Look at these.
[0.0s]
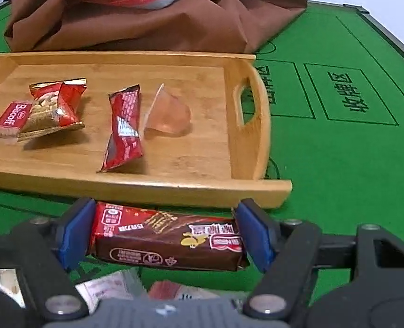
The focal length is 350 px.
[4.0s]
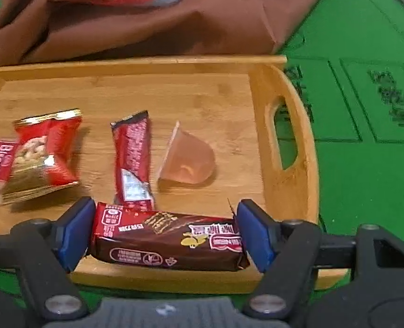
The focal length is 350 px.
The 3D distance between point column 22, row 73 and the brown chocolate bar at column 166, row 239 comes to 345 mm.
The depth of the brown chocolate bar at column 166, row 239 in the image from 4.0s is 127 mm.
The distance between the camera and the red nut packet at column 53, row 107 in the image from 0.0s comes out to 297 mm.
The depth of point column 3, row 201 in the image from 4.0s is 233 mm.
